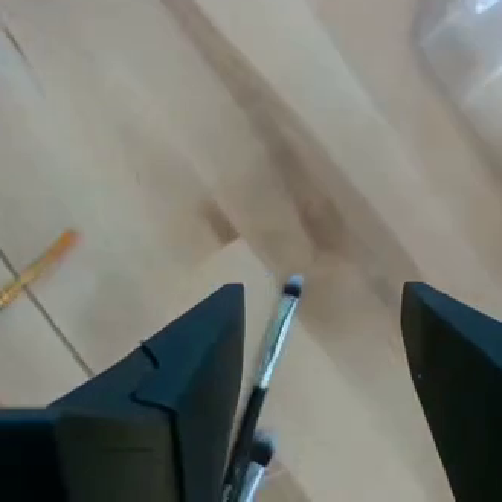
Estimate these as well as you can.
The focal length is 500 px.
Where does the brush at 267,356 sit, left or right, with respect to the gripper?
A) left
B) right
A) left
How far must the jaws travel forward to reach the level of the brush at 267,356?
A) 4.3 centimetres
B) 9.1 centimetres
B) 9.1 centimetres
